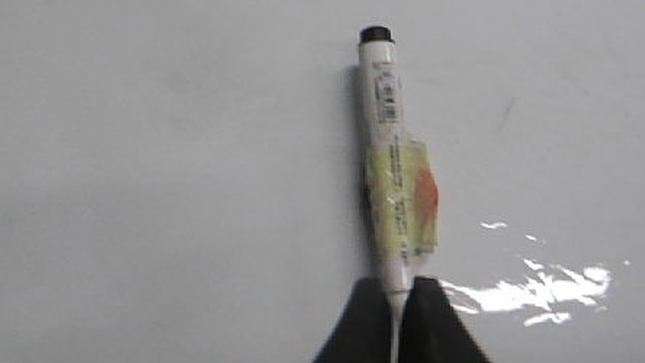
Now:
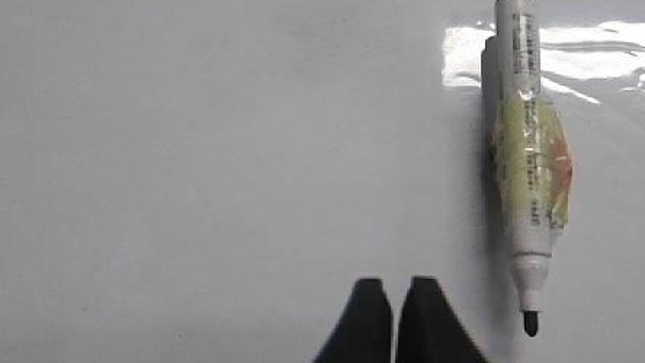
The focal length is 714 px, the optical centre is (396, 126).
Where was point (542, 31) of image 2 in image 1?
[407, 57]
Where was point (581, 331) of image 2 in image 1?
hidden
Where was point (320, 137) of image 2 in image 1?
[205, 188]
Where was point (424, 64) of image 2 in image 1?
[298, 103]
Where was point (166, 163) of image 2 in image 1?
[58, 231]
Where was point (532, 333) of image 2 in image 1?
hidden
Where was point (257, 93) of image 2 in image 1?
[138, 150]
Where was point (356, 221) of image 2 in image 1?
[248, 265]
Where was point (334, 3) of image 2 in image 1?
[203, 47]
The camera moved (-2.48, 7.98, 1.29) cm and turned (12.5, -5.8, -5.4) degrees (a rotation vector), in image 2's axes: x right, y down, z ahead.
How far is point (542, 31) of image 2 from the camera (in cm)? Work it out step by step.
Match in image 1: (407, 57)
Lens distortion: small
Corrected for the turn = (407, 57) rotated by (-12.5, 5.8, 5.4) degrees = (479, 218)
Shift in y = 218 - 31 = 187 px
Pixels from centre = 218 - 126 = 92 px
Depth = (focal length * move down - pixels from centre * move ahead) / shift = (714 * 7.98 - 92 * 1.29) / 187 = (5697.72 - 118.68) / 187 = 5579.04 / 187 = 29.8 cm
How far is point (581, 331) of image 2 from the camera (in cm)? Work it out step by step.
Match in image 1: hidden, so can't triangulate
Depth ~ 25.4 cm
